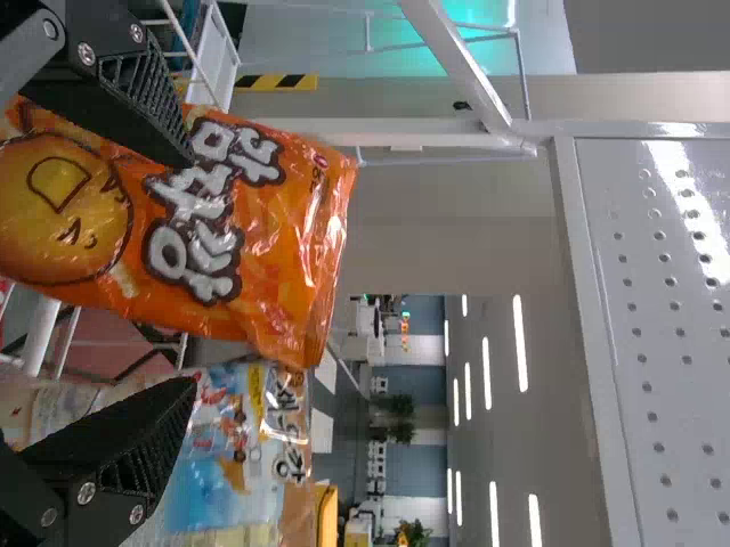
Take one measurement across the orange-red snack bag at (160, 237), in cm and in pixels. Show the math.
Physical span ≈ 13.2 cm
Opposite edges: (137, 319), (197, 108)
Span in pixels = √((197 − 137)² + (319 − 108)²) = 219 px
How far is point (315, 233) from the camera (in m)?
0.27
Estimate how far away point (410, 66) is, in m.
1.83
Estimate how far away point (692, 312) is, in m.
0.27
